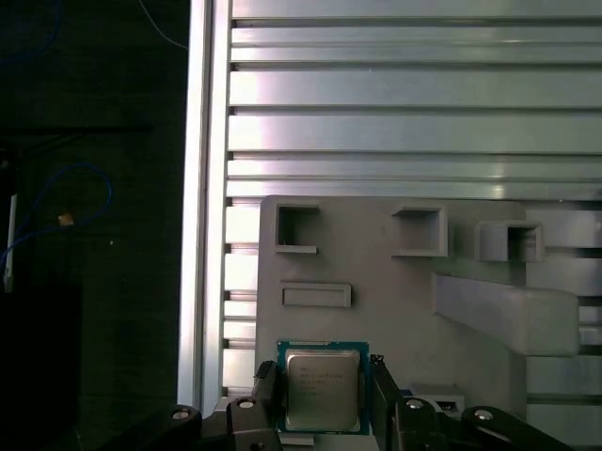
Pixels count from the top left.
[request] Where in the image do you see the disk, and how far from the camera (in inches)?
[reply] no disk in this image
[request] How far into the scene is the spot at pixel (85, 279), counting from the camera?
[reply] 46.7 inches
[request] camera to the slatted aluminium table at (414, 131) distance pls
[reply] 12.5 inches
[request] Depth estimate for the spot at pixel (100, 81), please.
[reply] 48.3 inches
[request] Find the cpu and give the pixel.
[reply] (323, 386)
